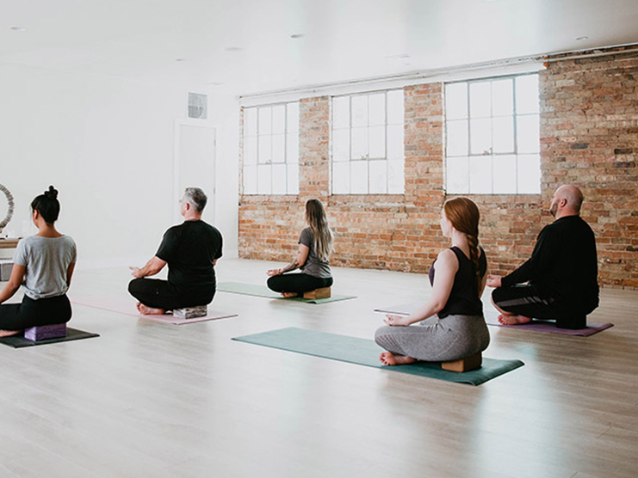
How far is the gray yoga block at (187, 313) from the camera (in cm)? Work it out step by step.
Edges: (172, 314), (208, 310)
Physical size ~ 29.0 cm
Size in pixels = sqrt((208 - 172)**2 + (314 - 310)**2) = 36 px
Focal length ~ 660 px
Distance = focal length * physical size / size in pixels = 660 * 29.0 / 36 = 531.7 cm
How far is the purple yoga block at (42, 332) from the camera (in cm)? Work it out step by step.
Edges: (23, 335), (67, 330)
Physical size ~ 29.2 cm
Size in pixels = sqrt((67 - 23)**2 + (335 - 330)**2) = 44 px
Distance = focal length * physical size / size in pixels = 660 * 29.2 / 44 = 438.0 cm
